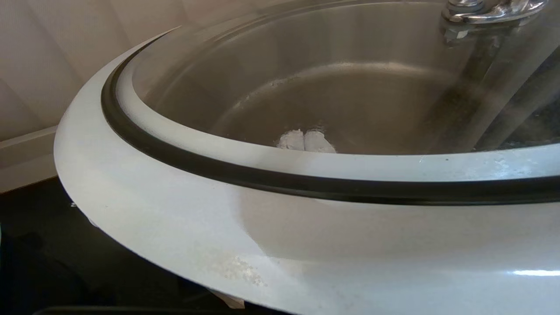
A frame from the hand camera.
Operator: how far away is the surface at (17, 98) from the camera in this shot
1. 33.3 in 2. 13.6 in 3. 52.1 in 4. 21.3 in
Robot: 2. 13.6 in
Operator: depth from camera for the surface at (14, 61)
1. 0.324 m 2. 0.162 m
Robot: 1. 0.324 m
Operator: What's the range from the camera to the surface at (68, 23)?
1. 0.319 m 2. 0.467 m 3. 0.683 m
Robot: 1. 0.319 m
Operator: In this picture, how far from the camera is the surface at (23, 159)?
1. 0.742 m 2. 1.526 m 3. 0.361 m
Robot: 3. 0.361 m
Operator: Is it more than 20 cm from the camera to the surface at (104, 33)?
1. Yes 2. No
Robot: 1. Yes
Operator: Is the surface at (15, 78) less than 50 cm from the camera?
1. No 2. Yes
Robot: 2. Yes
